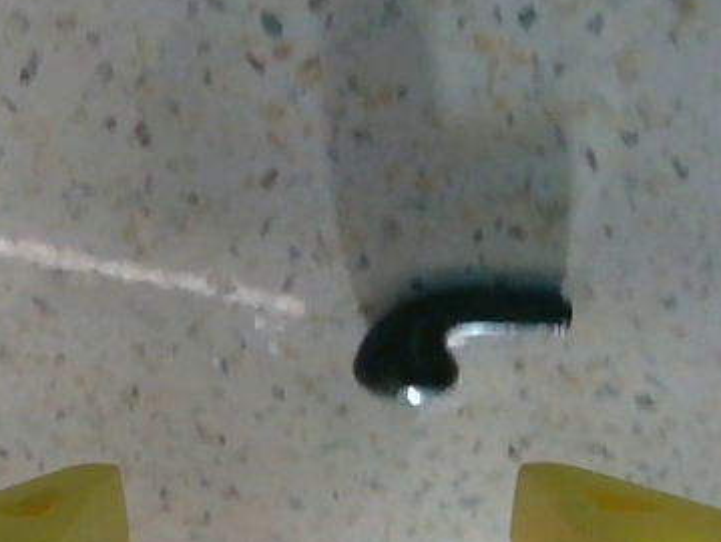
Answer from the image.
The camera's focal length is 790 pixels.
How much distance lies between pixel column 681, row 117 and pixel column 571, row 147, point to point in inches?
0.6
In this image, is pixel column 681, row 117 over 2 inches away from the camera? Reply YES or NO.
YES
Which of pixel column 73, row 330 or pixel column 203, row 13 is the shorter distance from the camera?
pixel column 203, row 13
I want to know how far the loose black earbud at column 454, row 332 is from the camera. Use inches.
4.7
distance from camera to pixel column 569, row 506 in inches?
3.2
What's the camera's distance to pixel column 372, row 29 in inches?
4.0
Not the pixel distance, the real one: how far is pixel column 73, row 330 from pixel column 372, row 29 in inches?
2.7
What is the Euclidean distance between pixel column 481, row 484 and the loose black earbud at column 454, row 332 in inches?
1.3
